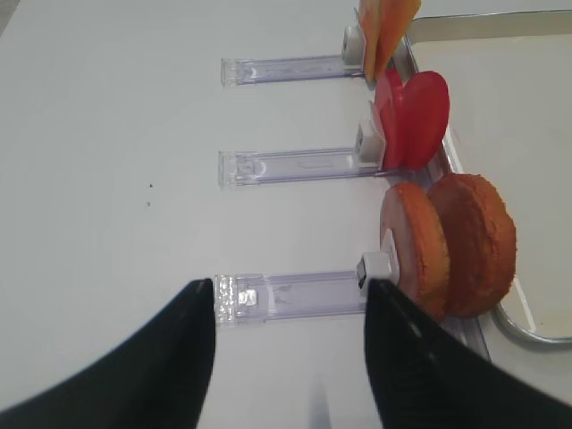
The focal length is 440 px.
the tray located at (518, 134) distance along gripper axis	305 millimetres
left or right from the fingertips to the tray located at (518, 134)	Right
the tomato slices located at (413, 117) lateral side relative to the gripper	Right
side shift to align with the cheese located at (384, 27)	Right 96 millimetres
the cheese located at (384, 27) forward separation from the gripper tips along the tool axis	346 millimetres
